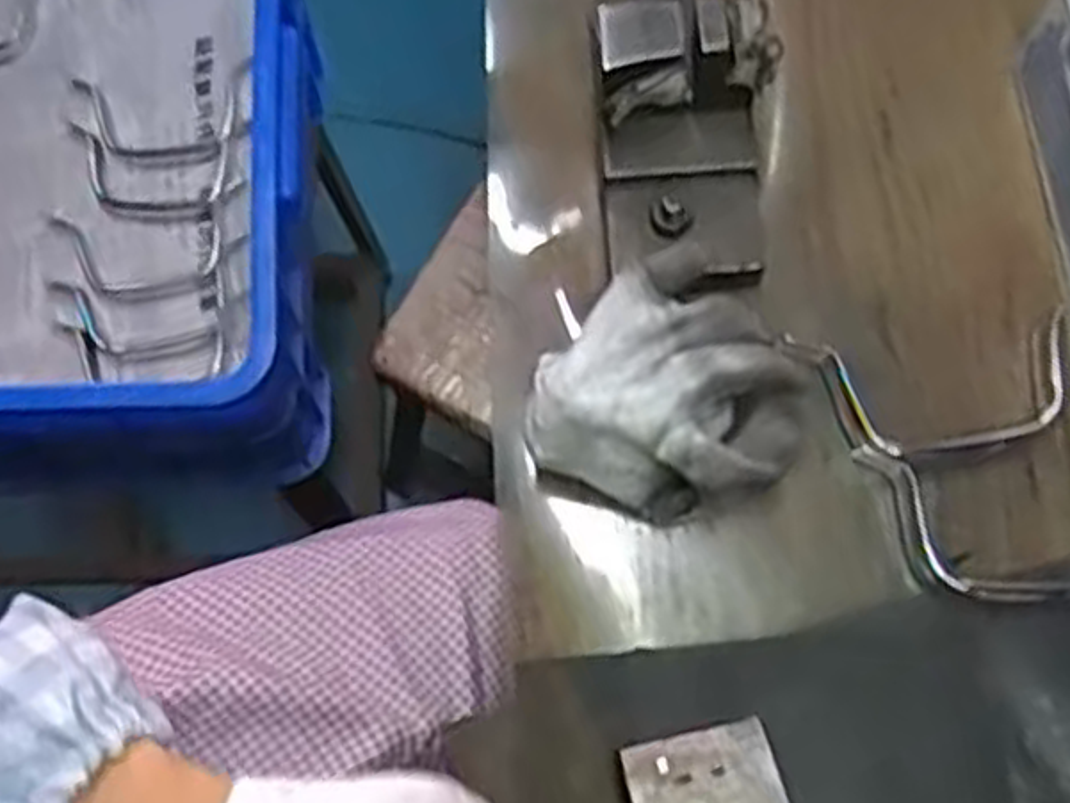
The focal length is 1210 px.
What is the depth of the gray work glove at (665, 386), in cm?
46.1
